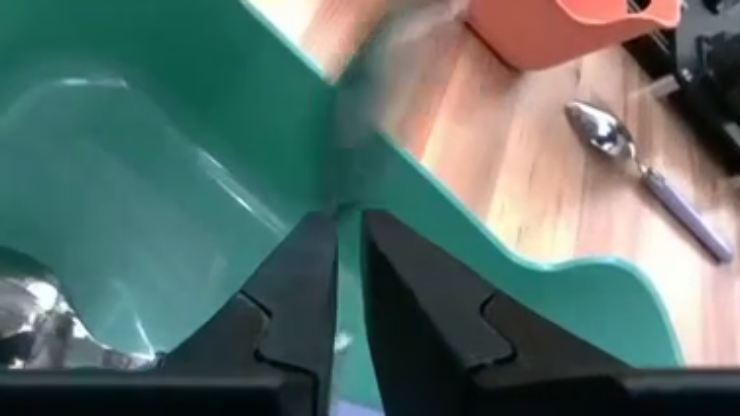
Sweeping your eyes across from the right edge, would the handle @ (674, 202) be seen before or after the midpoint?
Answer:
before
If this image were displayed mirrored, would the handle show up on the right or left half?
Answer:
left
